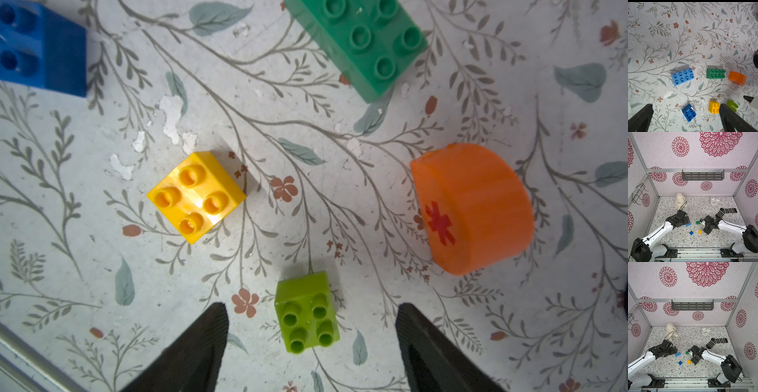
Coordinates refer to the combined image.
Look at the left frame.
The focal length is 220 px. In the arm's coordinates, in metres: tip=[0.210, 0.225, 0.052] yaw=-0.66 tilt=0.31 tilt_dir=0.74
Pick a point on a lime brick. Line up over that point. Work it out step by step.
Lime brick: at (305, 312)
Where the gripper would land: (308, 265)
Error right in the picture: about -0.002 m
Error up in the picture: about -0.017 m
Picture right, in the arm's axes = (cos(yaw), sin(yaw)) = (cos(-0.66), sin(-0.66)) = (0.790, -0.613)
Picture up, in the arm's axes = (-sin(yaw), cos(yaw)) = (0.613, 0.790)
Move = error right * picture right + error up * picture up = -0.002 * (0.790, -0.613) + (-0.017) * (0.613, 0.790) = (-0.012, -0.012) m
New position = tip + move = (0.210, 0.225) + (-0.012, -0.012) = (0.198, 0.213) m
Distance to move = sqrt((-0.012)^2 + (-0.012)^2) = 0.017 m
Lined up before the move (within 0.02 m)? 0.017 < 0.02, so yes
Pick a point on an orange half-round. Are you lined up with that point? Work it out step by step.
Orange half-round: at (475, 207)
Where the gripper would land: (308, 265)
Error right in the picture: about 0.074 m
Error up in the picture: about 0.043 m
Picture right, in the arm's axes = (cos(yaw), sin(yaw)) = (cos(-0.66), sin(-0.66)) = (0.790, -0.613)
Picture up, in the arm's axes = (-sin(yaw), cos(yaw)) = (0.613, 0.790)
Move = error right * picture right + error up * picture up = 0.074 * (0.790, -0.613) + 0.043 * (0.613, 0.790) = (0.085, -0.011) m
New position = tip + move = (0.210, 0.225) + (0.085, -0.011) = (0.295, 0.214) m
Distance to move = sqrt(0.085^2 + (-0.011)^2) = 0.086 m
Lined up (within 0.02 m)? 0.086 >= 0.02, so no
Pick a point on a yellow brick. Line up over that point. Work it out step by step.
Yellow brick: at (196, 196)
Where the gripper would land: (308, 265)
Error right in the picture: about -0.056 m
Error up in the picture: about 0.045 m
Picture right, in the arm's axes = (cos(yaw), sin(yaw)) = (cos(-0.66), sin(-0.66)) = (0.790, -0.613)
Picture up, in the arm's axes = (-sin(yaw), cos(yaw)) = (0.613, 0.790)
Move = error right * picture right + error up * picture up = -0.056 * (0.790, -0.613) + 0.045 * (0.613, 0.790) = (-0.017, 0.070) m
New position = tip + move = (0.210, 0.225) + (-0.017, 0.070) = (0.193, 0.295) m
Distance to move = sqrt((-0.017)^2 + 0.070^2) = 0.072 m
Lined up before the move (within 0.02 m)? 0.072 >= 0.02, so no
